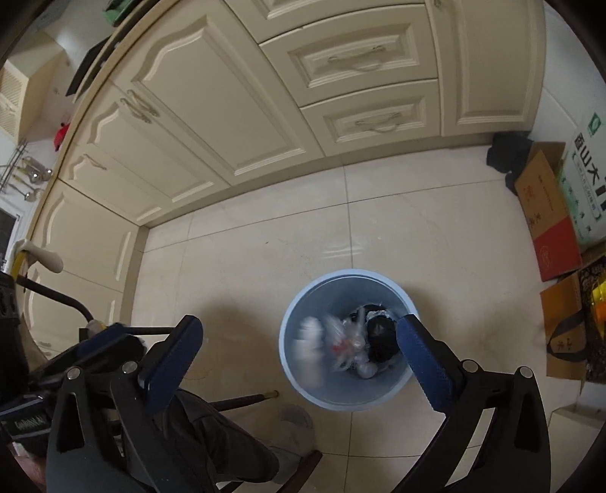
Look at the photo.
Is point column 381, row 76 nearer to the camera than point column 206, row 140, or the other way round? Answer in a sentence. In the depth comparison of point column 206, row 140 and point column 381, row 76, the closer one is point column 381, row 76.
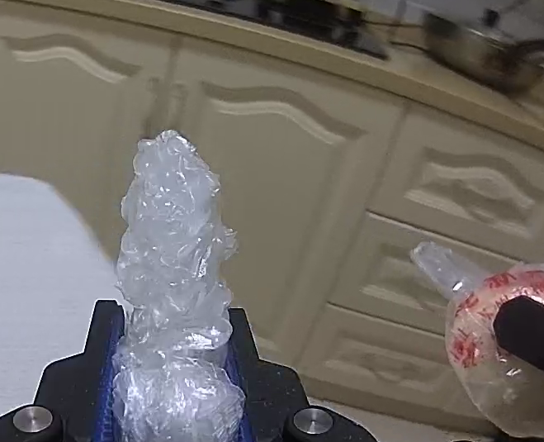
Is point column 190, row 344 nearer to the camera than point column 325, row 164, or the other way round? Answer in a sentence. In the depth comparison of point column 325, row 164 and point column 190, row 344, the closer one is point column 190, row 344.
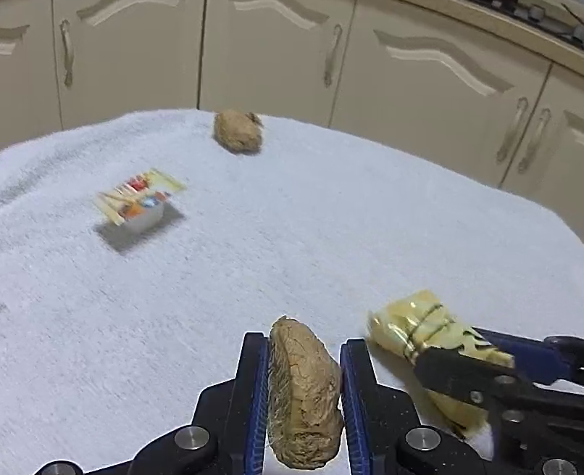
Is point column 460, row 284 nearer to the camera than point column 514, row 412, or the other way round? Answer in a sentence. In the depth comparison of point column 514, row 412 and point column 460, row 284, the closer one is point column 514, row 412.
